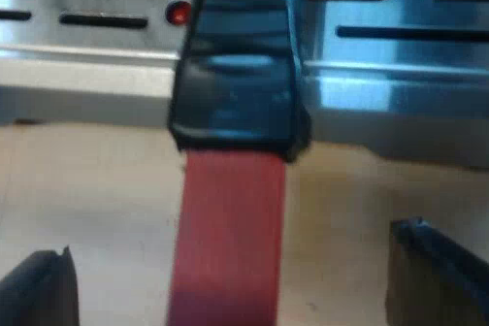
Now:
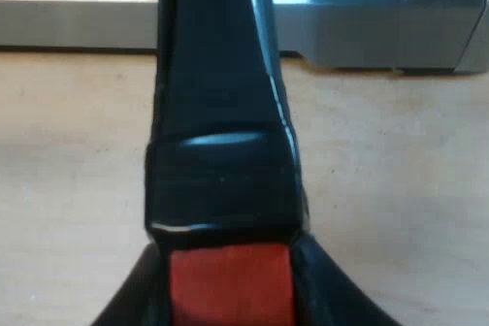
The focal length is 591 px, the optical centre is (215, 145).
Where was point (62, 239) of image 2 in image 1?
[129, 303]
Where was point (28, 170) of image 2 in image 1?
[101, 233]
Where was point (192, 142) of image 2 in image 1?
moved
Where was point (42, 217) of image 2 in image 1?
[111, 281]
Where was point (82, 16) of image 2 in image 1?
[155, 106]
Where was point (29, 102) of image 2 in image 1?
[104, 167]
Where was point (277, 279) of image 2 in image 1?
moved
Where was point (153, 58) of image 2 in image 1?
hidden
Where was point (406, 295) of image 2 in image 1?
out of view
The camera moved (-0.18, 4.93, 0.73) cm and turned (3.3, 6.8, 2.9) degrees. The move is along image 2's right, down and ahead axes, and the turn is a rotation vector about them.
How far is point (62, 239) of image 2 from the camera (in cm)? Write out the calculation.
Match in image 1: (129, 303)
Lens distortion: small
Without the rotation = (129, 303) rotated by (-3.3, -6.8, -2.9) degrees = (63, 351)
Parallax in y = 351 - 239 = 112 px
Pixels from centre = 351 - 145 = 206 px
Depth = (focal length * move down - pixels from centre * move ahead) / parallax = (591 * 4.93 - 206 * 0.73) / 112 = (2913.63 - 150.38) / 112 = 2763.25 / 112 = 24.7 cm
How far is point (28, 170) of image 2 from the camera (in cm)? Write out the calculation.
Match in image 1: (101, 233)
Lens distortion: small
Without the rotation = (101, 233) rotated by (-3.3, -6.8, -2.9) degrees = (30, 279)
Parallax in y = 279 - 170 = 109 px
Pixels from centre = 279 - 145 = 134 px
Depth = (focal length * move down - pixels from centre * move ahead) / parallax = (591 * 4.93 - 134 * 0.73) / 109 = (2913.63 - 97.82) / 109 = 2815.81 / 109 = 25.8 cm
